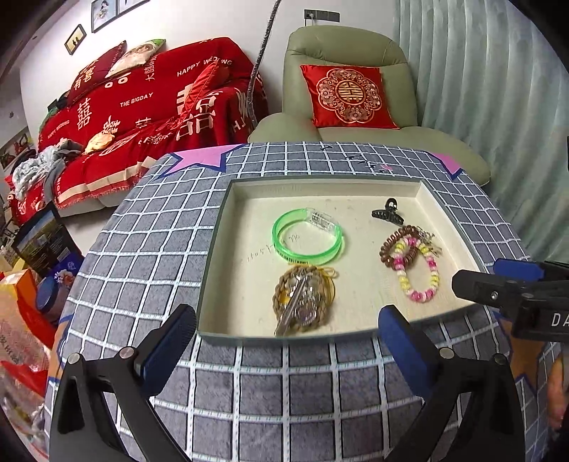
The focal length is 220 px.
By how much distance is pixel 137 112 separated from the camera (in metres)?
1.059

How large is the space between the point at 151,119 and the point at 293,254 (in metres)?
1.528

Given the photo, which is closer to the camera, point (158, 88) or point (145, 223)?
point (145, 223)

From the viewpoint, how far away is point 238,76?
1038mm

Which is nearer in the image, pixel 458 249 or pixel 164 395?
pixel 164 395

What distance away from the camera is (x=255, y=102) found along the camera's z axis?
1.132 metres

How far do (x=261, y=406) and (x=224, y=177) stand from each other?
331 mm

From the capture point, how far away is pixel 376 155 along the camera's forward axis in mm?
406

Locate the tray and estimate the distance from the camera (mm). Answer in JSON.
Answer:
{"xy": [217, 256], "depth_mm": 211}

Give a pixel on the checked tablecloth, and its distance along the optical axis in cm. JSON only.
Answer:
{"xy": [285, 398], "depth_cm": 13.9}

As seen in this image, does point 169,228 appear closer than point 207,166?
Yes

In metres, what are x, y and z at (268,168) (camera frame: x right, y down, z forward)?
(-0.032, -0.127, 0.360)

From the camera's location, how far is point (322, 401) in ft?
0.446

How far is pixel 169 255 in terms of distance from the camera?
9.41 inches

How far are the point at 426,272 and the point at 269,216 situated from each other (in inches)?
7.95

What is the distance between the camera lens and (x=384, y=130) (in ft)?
2.683

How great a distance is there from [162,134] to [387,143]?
97.1 cm

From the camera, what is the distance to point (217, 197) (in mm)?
314

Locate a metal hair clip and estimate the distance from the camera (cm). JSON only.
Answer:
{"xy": [291, 307], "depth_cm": 17.7}

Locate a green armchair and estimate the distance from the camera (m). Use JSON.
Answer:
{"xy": [356, 89], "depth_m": 0.790}

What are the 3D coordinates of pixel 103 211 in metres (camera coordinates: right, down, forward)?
(-1.204, -0.206, 1.059)
